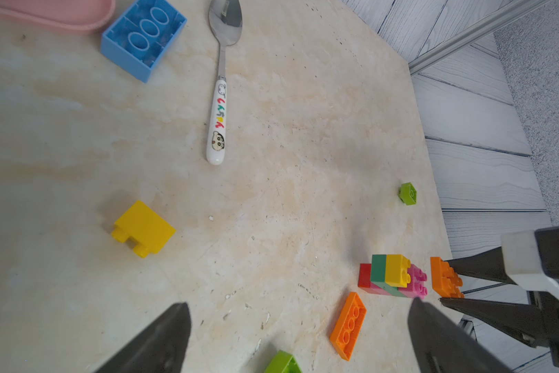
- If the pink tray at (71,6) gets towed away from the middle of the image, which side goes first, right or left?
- left
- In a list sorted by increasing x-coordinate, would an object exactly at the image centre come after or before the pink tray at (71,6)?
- after
